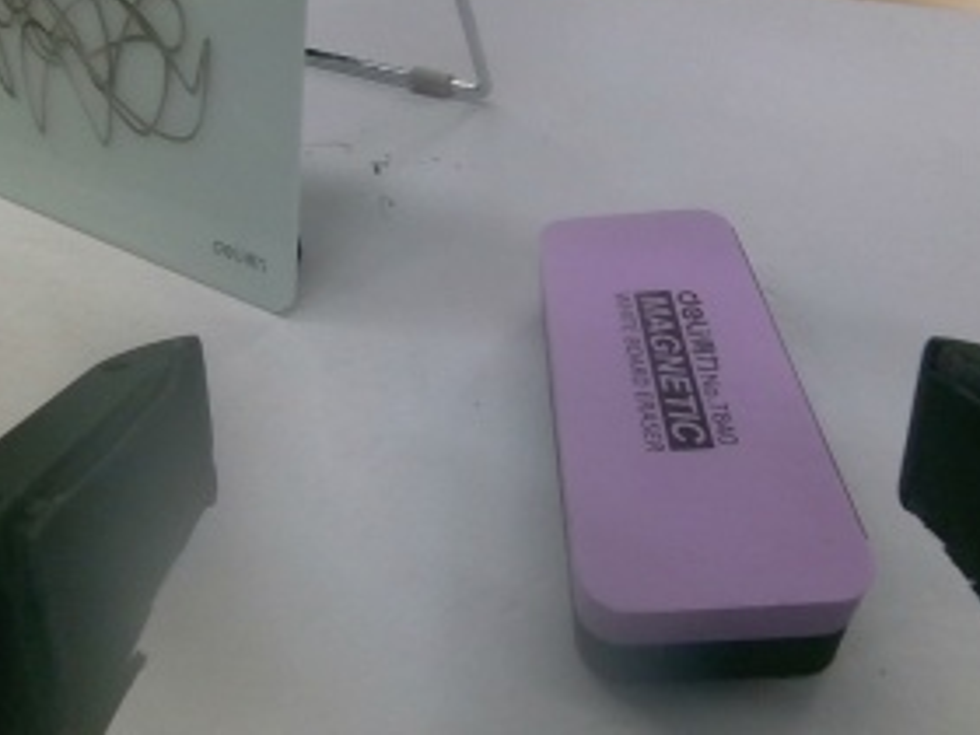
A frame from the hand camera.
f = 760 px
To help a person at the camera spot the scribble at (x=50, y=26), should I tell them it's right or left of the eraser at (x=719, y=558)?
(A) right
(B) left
(B)
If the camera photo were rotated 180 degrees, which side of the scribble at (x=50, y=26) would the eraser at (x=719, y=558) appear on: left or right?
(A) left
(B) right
(A)
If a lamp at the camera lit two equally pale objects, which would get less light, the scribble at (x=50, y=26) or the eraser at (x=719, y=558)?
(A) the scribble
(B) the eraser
(A)
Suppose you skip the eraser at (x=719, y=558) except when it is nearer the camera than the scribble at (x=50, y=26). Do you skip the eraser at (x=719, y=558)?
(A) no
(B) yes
(A)
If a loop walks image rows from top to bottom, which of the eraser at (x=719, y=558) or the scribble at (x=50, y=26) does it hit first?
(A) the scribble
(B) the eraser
(A)
